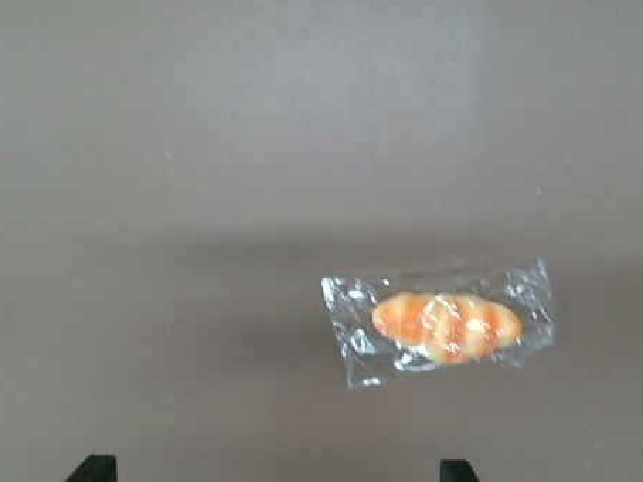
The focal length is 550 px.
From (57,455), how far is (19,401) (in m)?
0.069

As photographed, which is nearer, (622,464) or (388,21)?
(388,21)

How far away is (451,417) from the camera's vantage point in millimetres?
535

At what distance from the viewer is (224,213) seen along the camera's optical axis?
1.665 ft

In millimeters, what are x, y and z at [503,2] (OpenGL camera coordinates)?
(153, 200, -469)

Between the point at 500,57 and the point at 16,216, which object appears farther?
the point at 16,216

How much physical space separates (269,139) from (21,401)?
14.44 inches

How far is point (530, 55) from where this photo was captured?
0.476 meters

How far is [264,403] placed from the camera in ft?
1.767

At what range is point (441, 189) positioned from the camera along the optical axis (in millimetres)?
498

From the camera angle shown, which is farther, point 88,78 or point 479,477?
point 479,477

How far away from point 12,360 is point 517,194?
51.4cm

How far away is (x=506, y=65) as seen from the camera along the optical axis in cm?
47.8

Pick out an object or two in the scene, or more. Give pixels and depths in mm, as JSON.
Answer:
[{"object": "roll", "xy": [445, 325], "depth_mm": 481}]

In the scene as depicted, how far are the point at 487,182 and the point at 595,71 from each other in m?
0.127

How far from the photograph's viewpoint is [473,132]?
488 millimetres

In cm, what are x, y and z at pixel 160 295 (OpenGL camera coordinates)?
(-15.4, -5.3, -52.3)

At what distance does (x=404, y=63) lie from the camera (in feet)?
1.575
